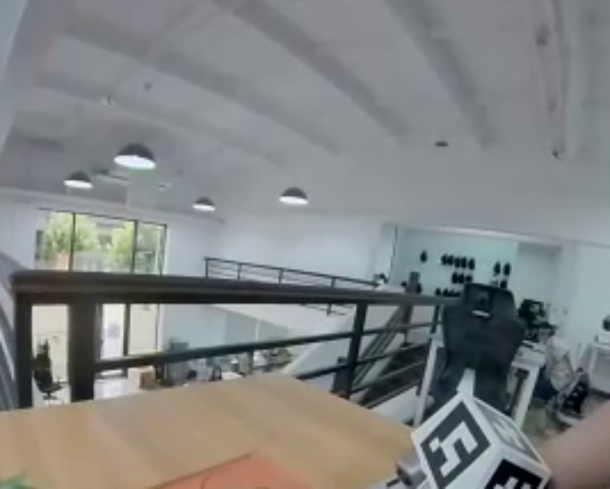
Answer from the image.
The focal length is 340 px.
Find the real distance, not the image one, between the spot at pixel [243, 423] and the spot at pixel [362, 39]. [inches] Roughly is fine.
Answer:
~162 in.
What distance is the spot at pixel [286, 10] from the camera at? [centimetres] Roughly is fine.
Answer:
~339 cm.
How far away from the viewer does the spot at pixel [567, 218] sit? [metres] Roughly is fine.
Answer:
~4.60 m.
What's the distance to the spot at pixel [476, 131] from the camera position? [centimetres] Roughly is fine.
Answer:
~489 cm.
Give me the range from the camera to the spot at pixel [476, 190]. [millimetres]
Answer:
~5360 mm.
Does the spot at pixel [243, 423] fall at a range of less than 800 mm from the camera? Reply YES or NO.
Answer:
YES.
